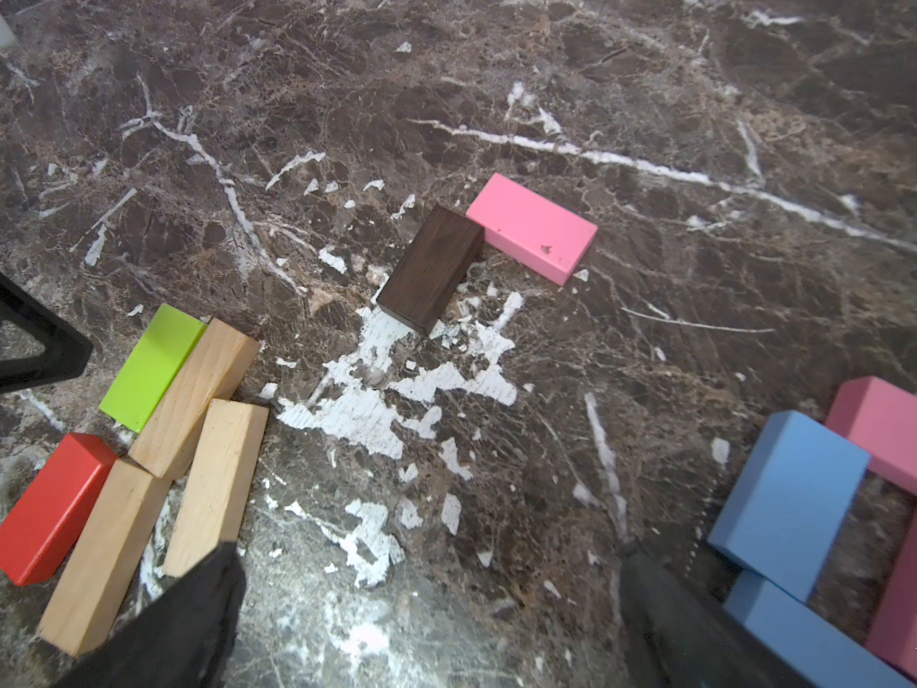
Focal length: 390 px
how far forward along the approach axis is the pink wooden block at <534, 230> relative to the finger tips
Use millimeters. Number only. 134
How far to go forward till I'm level with the red block at <38, 534>, in millimeters? Number only. 64
What 3D move, in the hand's own frame, puts the fingertips on the dark brown wooden block at <419, 288>, in millimeters? Number only. Count right and up and forward as positive. (-6, 26, 122)
Quick one: lateral offset from the jaws to the red block at <38, 534>, in millimeters? Number only. Use signs: + is right. -190
Is the pink wooden block at <534, 230> sitting left or right of the fingertips? right
